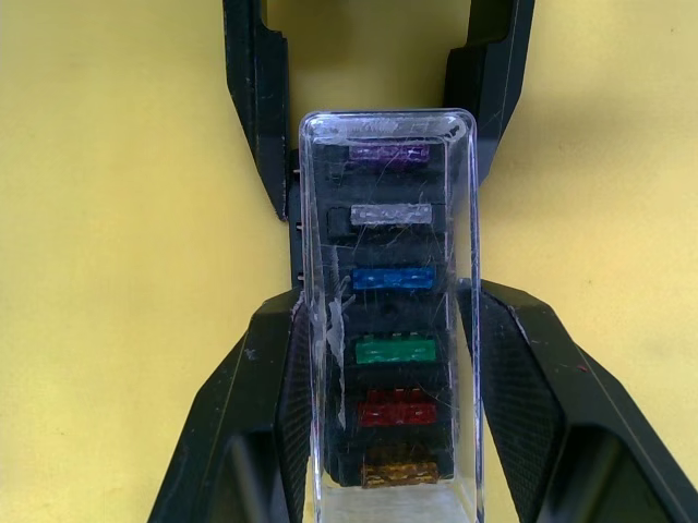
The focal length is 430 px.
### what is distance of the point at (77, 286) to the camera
About 0.125m

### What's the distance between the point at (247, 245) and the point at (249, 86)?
About 0.045m

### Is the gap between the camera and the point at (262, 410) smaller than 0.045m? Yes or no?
No

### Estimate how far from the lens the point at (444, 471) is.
About 0.099m

